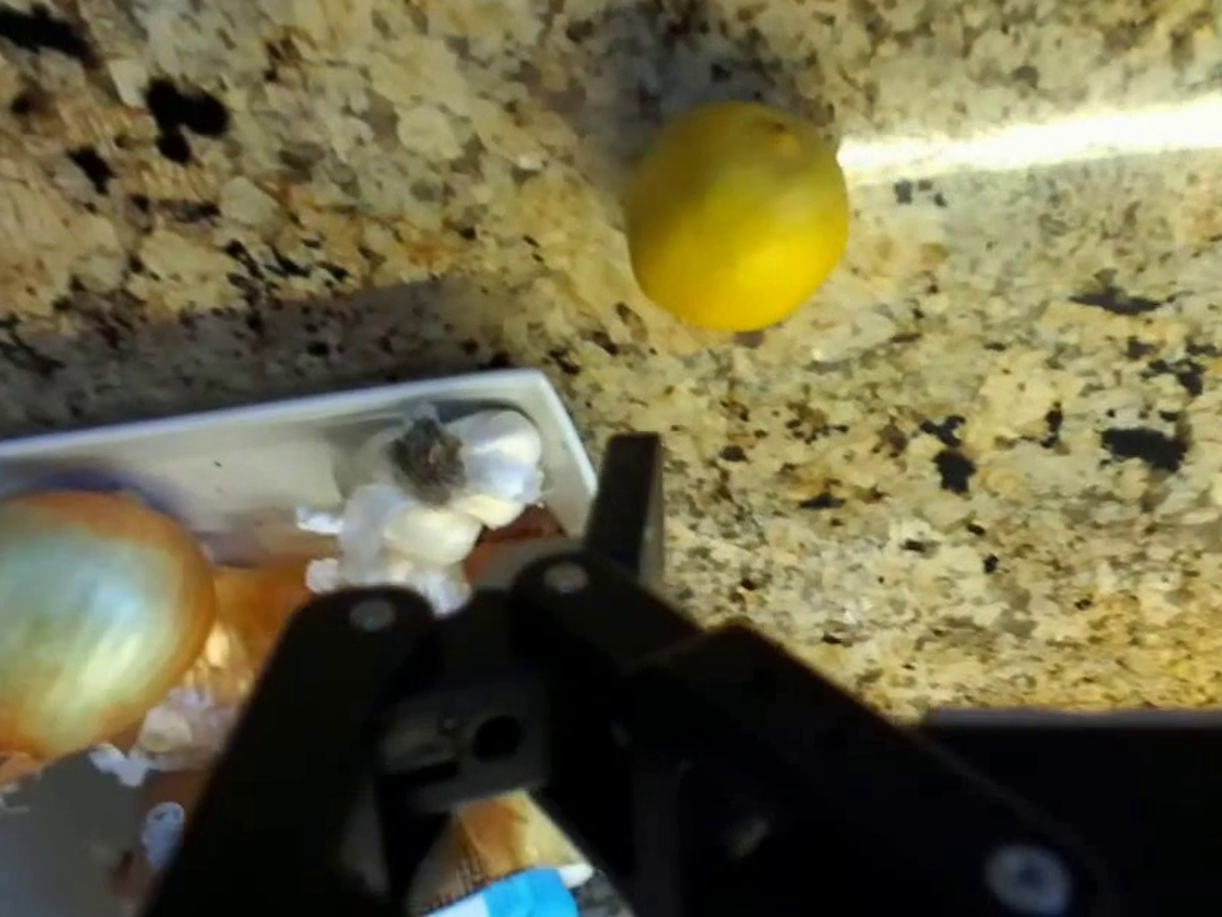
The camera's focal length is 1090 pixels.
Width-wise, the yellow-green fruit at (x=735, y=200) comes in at 5.5cm.
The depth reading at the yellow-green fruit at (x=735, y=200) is 26.1cm.
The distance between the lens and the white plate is 38.2cm.
